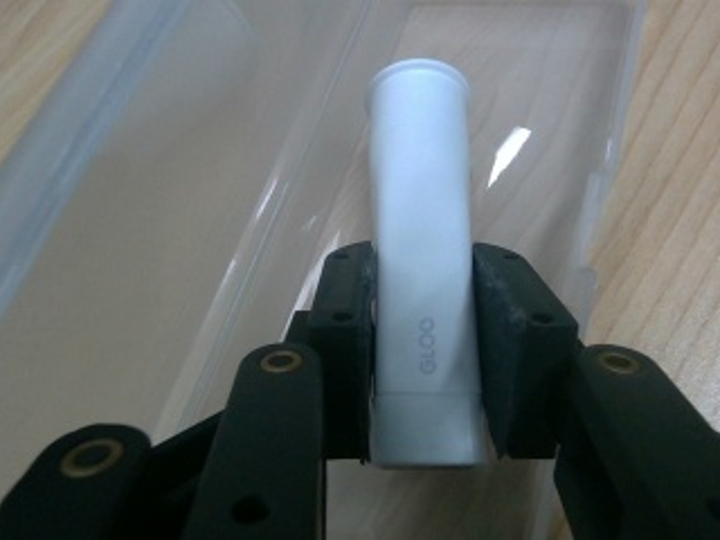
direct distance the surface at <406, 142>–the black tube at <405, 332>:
can't see any black tube
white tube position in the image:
<417, 226>
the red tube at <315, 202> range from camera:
no red tube in this image
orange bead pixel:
not in this picture
